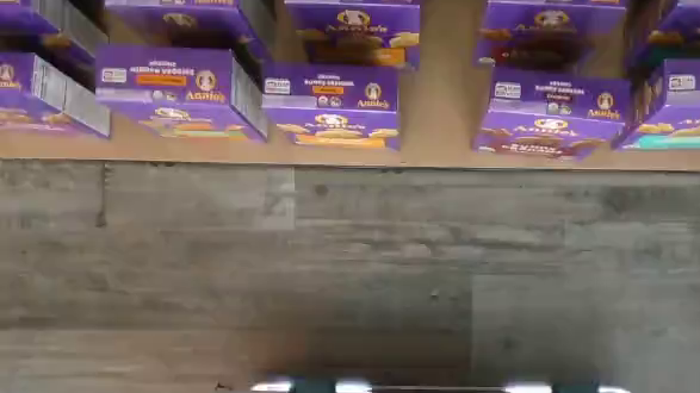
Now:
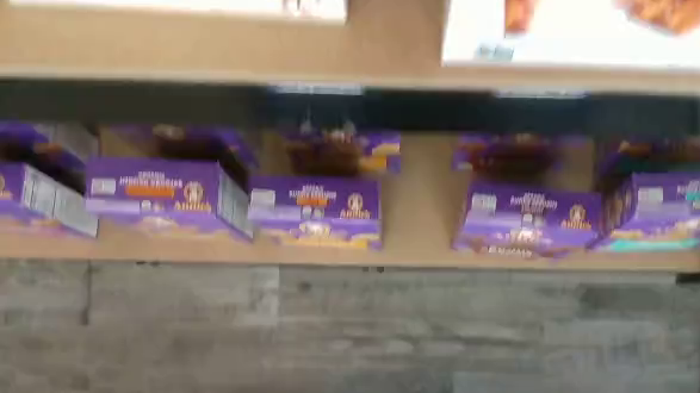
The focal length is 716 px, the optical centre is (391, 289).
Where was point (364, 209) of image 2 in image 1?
[382, 99]
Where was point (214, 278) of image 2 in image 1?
[229, 180]
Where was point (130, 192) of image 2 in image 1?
[141, 80]
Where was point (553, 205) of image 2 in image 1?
[581, 92]
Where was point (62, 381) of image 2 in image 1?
[82, 283]
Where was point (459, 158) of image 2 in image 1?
[481, 52]
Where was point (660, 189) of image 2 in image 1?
[691, 77]
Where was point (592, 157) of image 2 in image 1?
[620, 49]
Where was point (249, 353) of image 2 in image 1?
[267, 256]
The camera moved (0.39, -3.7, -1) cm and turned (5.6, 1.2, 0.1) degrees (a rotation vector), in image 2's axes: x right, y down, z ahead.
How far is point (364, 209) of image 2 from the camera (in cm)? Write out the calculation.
Match in image 1: (382, 99)
Lens distortion: small
Corrected for the turn = (382, 99) rotated by (-5.6, -1.2, -0.1) degrees = (367, 172)
Disparity in y = 172 - 209 = -37 px
Pixels from centre = 172 - 289 = -117 px
Depth = (focal length * move down - pixels from centre * move ahead) / disparity = (716 * (-3.7) - (-117) * (-1)) / (-37) = (-2649.2 - 117) / (-37) = -2766.2 / (-37) = 74.8 cm
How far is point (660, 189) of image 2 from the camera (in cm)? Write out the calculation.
Match in image 1: (691, 77)
Lens distortion: small
Corrected for the turn = (691, 77) rotated by (-5.6, -1.2, -0.1) degrees = (666, 152)
Disparity in y = 152 - 189 = -37 px
Pixels from centre = 152 - 289 = -137 px
Depth = (focal length * move down - pixels from centre * move ahead) / disparity = (716 * (-3.7) - (-137) * (-1)) / (-37) = (-2649.2 - 137) / (-37) = -2786.2 / (-37) = 75.3 cm
